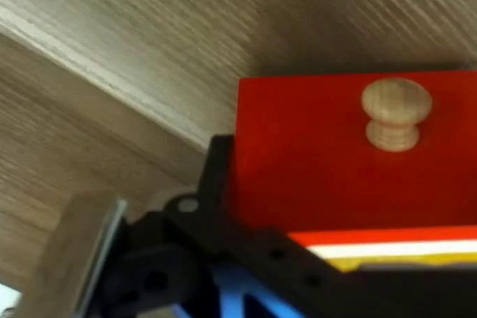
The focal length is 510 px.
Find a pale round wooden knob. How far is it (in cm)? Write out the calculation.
Position in the image: (397, 101)
Edge pixels: (396, 78), (396, 151)
Size in the image = 151 - 78 = 73 px
Real size: about 2.7 cm
Distance = focal length * real size / size in the image = 510 * 2.7 / 73 = 18.9 cm
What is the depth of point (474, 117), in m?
0.20
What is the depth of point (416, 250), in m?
0.15
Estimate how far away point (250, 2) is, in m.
0.22
